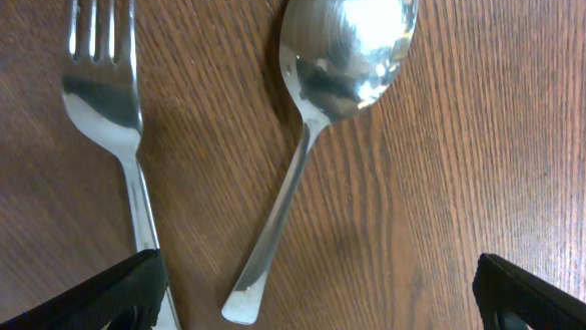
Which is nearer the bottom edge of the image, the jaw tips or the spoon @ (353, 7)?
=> the jaw tips
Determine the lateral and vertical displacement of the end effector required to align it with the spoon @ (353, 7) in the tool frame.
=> right by 11 mm / up by 69 mm
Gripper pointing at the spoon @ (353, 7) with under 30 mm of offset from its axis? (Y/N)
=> N
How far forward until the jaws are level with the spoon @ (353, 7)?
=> 40 mm
